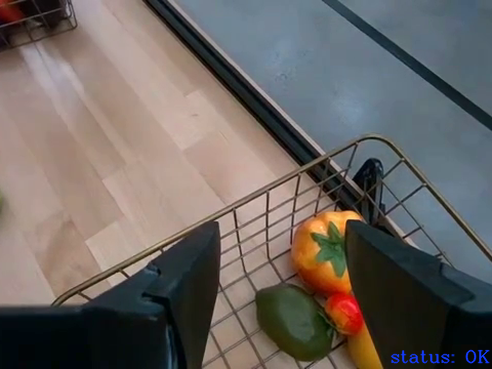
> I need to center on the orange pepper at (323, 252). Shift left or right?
Right
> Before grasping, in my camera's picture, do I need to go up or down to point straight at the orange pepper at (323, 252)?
Down
